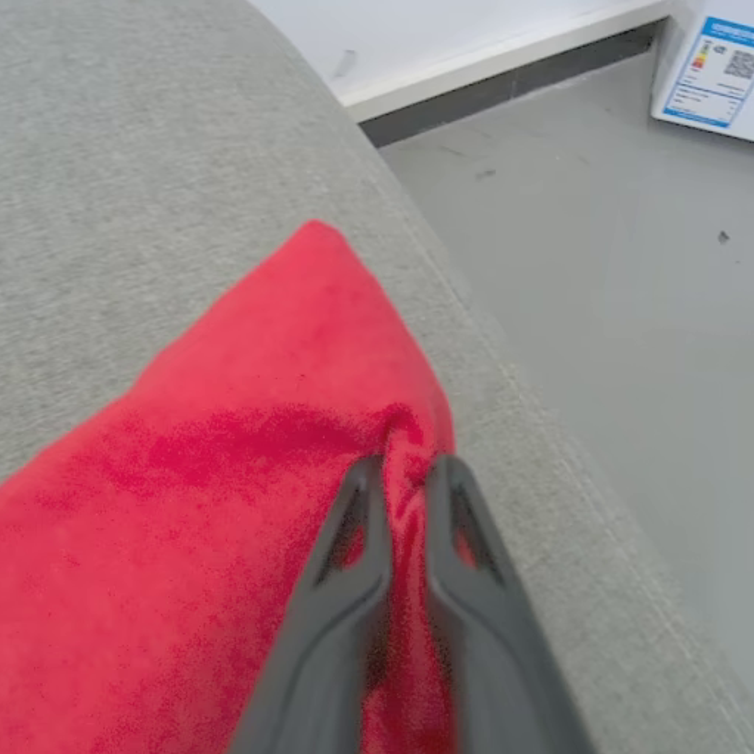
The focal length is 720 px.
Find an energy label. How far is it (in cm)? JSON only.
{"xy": [720, 71], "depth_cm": 73.5}
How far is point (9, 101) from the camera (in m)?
0.270
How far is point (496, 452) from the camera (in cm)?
21.1
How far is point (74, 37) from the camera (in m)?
0.297
